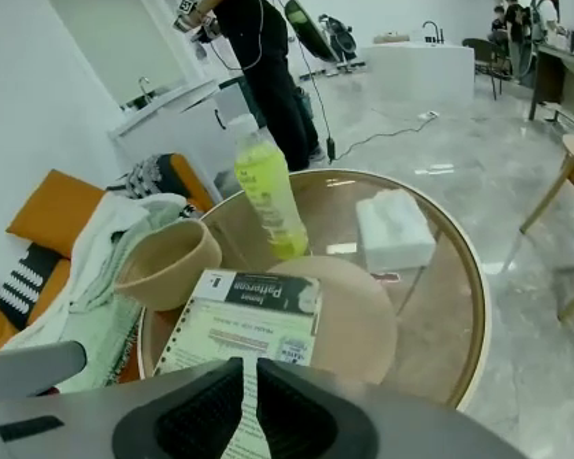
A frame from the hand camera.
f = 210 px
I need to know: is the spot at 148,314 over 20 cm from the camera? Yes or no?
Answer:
Yes
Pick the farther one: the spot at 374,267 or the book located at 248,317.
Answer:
The spot at 374,267
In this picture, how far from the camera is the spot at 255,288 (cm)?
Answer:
23.9 cm
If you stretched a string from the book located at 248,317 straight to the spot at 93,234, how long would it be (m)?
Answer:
0.844 m
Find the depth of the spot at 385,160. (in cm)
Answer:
131.5 cm
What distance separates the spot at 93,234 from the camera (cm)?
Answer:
61.9 cm
